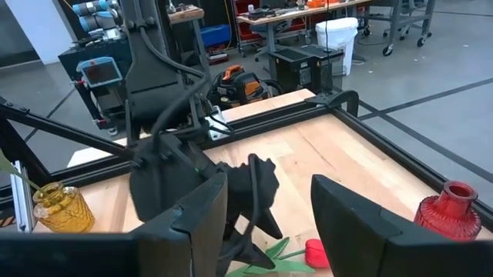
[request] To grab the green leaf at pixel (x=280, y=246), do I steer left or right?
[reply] right
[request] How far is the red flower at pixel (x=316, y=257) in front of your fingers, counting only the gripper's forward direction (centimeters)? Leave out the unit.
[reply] 16.3
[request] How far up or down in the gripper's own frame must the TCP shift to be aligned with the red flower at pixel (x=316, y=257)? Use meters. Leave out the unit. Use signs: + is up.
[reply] -0.212
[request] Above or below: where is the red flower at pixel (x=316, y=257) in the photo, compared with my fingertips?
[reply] below
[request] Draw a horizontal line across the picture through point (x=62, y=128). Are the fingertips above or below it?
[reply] below
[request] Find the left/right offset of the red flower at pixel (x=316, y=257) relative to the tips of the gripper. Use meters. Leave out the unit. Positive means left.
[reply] -0.082
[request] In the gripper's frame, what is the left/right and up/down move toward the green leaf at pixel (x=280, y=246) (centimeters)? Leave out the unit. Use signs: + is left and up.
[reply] -3.8, -23.0
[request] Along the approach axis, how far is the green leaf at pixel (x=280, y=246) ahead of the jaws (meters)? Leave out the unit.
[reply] 0.201
